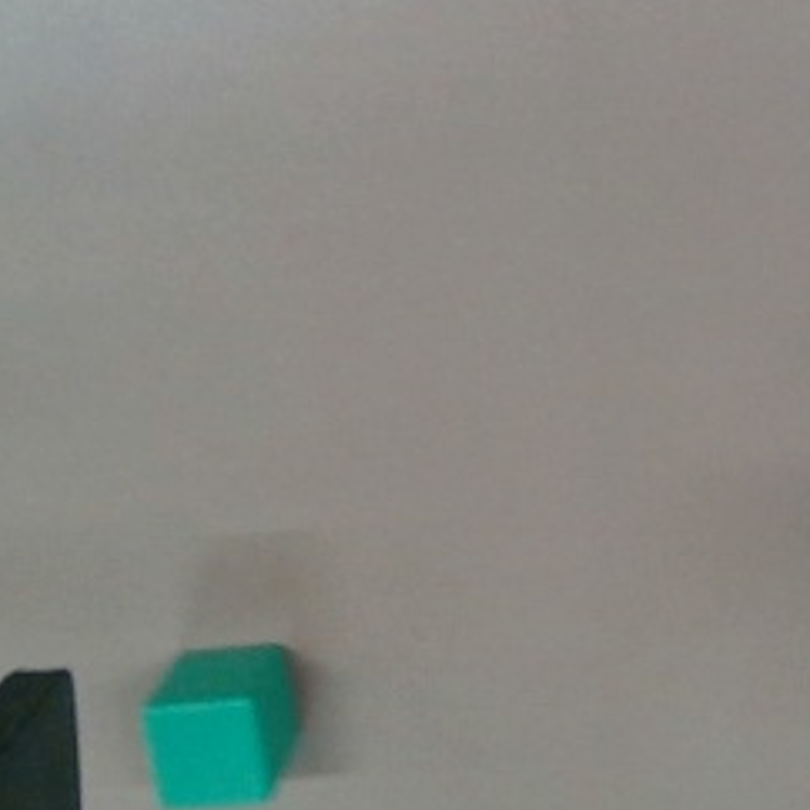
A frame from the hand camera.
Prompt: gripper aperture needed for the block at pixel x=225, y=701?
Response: 6.5 cm

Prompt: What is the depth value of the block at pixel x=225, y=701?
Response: 53.8 cm

